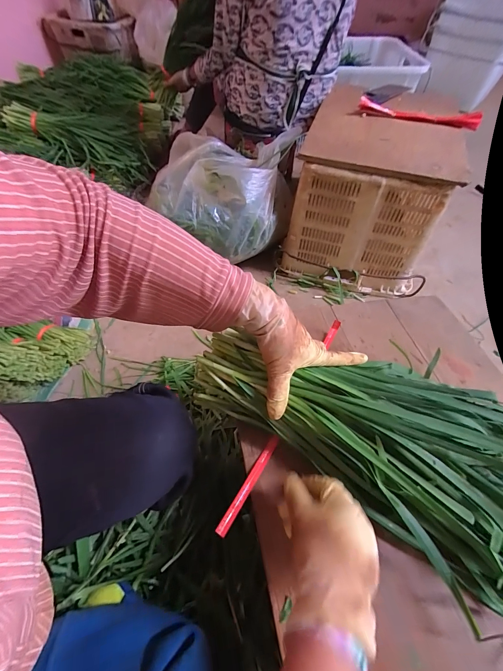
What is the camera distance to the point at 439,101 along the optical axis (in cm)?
144.6

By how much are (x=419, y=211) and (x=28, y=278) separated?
0.884 m

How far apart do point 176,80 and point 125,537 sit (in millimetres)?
1562

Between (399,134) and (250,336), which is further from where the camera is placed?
(399,134)

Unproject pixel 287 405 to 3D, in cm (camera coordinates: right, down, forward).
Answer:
(4.2, 8.1, 34.2)

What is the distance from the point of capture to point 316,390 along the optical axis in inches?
13.24

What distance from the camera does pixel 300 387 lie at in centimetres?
34.0

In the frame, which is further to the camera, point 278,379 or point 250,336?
point 250,336

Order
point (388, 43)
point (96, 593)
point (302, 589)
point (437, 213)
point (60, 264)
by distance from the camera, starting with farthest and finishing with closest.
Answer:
point (388, 43) > point (437, 213) > point (96, 593) > point (60, 264) > point (302, 589)

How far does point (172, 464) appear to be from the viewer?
0.298 meters

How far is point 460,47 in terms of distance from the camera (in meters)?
1.427

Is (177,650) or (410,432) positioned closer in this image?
(410,432)

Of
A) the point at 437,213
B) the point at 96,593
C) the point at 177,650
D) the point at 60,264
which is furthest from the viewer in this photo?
the point at 437,213

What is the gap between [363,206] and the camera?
833 millimetres

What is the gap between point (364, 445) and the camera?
1.013 feet

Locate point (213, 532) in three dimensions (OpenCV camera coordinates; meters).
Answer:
(-0.058, 0.298, 0.446)

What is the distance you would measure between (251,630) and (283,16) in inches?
52.19

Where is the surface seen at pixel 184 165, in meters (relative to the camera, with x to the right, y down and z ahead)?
(-0.199, -0.503, 0.875)

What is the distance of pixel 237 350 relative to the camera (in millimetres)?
377

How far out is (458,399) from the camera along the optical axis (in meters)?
0.347

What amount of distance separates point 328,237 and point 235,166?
36.0 centimetres

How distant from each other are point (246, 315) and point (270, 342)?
0.041 metres

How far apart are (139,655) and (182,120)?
2.296 m
